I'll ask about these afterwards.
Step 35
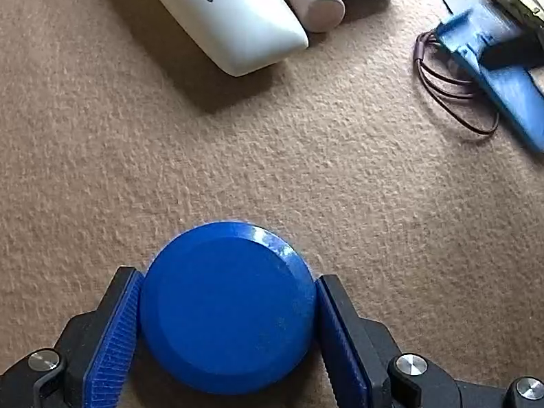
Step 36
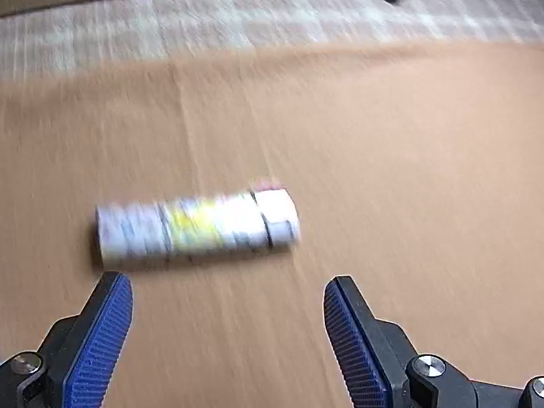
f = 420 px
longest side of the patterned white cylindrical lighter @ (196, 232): 3.4 inches
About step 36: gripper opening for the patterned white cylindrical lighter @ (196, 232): 1.1 inches
